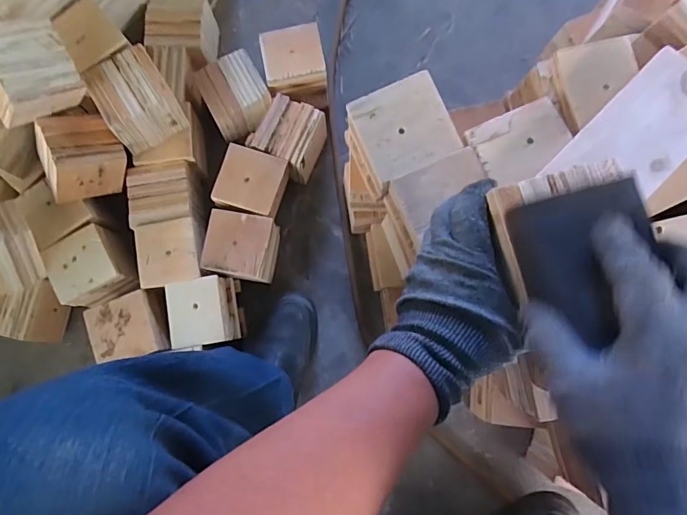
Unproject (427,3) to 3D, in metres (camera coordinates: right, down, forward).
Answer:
(0.146, -0.450, 0.798)

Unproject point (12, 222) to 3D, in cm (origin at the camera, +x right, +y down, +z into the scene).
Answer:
(-45.3, -4.8, 57.2)

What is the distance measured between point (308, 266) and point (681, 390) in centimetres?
53.3

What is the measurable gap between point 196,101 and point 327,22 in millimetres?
278

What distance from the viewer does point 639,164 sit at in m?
0.436

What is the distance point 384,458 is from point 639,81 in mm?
436

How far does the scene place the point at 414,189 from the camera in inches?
17.70

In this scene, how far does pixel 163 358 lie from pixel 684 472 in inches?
13.59

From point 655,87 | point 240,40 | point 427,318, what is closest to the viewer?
point 427,318

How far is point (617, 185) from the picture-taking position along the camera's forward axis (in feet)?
0.968

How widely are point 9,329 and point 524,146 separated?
2.348 ft

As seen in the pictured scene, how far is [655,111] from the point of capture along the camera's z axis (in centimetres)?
44.5

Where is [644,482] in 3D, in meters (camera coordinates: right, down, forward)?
(0.147, 0.110, 0.230)

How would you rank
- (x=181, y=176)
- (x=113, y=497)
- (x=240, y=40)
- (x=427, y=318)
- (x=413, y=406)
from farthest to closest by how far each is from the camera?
(x=240, y=40)
(x=181, y=176)
(x=427, y=318)
(x=413, y=406)
(x=113, y=497)

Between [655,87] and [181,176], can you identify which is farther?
[181,176]

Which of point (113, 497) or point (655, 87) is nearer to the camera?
point (113, 497)

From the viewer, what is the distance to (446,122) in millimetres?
461

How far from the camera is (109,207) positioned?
70.1cm

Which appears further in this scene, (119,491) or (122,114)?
(122,114)

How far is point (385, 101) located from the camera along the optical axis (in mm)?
457

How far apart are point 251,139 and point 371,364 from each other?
0.453 m

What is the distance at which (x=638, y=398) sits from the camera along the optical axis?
0.235m

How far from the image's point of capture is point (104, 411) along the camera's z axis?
0.232 metres
